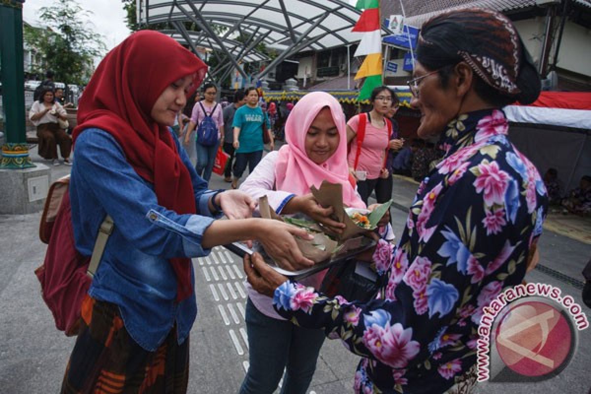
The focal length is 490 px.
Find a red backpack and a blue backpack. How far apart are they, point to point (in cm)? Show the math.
Red backpack: pixel (65, 259), depth: about 120.7 cm
Blue backpack: pixel (207, 129), depth: about 473.5 cm
Offset in the image plane: about 85.4 cm
Depth offset = 473.5 - 120.7 = 352.8 cm
Total distance = sqrt(offset in the image plane^2 + depth offset^2) = sqrt(85.4^2 + 352.8^2) = 363.0 cm
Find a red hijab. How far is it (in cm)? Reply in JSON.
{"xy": [136, 124], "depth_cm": 116.3}
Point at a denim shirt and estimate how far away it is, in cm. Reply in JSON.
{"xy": [135, 238], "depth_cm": 106.1}
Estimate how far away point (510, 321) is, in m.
0.939
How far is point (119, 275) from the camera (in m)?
1.157
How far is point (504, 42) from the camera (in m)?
0.892
